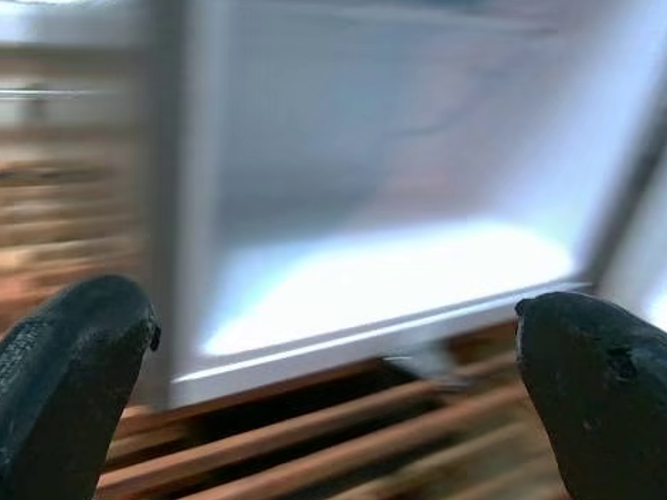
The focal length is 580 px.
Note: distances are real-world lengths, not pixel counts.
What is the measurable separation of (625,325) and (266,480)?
286 millimetres

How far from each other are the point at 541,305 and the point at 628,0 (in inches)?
16.95

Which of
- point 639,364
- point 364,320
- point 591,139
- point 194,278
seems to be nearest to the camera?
point 639,364

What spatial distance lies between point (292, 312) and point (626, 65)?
1.012 feet

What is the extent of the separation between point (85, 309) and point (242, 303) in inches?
11.92

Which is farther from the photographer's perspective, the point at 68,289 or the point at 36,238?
the point at 36,238

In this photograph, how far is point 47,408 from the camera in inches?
2.46

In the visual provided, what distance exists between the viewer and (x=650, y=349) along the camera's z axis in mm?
75

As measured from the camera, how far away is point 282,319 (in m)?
0.374

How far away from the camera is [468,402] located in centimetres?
40.8

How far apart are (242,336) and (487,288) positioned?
20.7 centimetres

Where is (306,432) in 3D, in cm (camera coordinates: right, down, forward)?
(-1.7, 10.9, 34.2)

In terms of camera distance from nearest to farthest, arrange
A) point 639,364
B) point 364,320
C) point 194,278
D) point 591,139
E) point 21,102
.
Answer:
point 639,364 < point 194,278 < point 364,320 < point 591,139 < point 21,102

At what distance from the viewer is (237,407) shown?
0.343 m

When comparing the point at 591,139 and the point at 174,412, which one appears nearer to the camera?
the point at 174,412

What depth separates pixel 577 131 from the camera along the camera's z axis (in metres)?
0.485

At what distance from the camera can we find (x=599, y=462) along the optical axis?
83mm

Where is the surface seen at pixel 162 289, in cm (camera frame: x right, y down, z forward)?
(-8.3, 1.9, 27.0)

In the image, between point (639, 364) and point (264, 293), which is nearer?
point (639, 364)

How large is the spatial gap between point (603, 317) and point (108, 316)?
0.070 meters

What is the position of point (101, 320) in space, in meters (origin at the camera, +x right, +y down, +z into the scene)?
(-0.032, 0.010, 0.077)

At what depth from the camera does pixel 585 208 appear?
48.7cm

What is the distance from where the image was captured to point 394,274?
1.503ft
